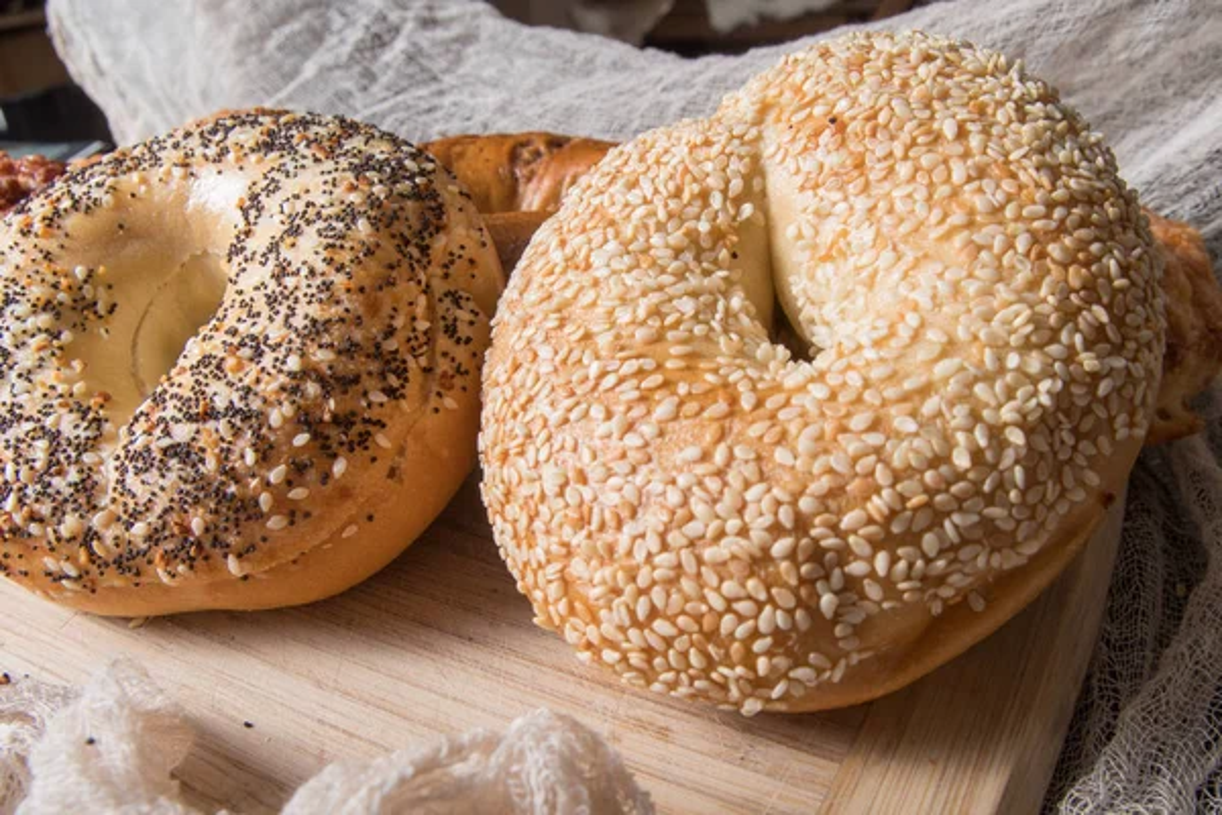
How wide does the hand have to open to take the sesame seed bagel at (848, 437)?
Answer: Approx. 10.6 centimeters
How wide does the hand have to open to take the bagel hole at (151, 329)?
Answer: Approx. 1.8 centimeters
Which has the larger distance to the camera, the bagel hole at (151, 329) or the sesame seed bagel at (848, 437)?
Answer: The bagel hole
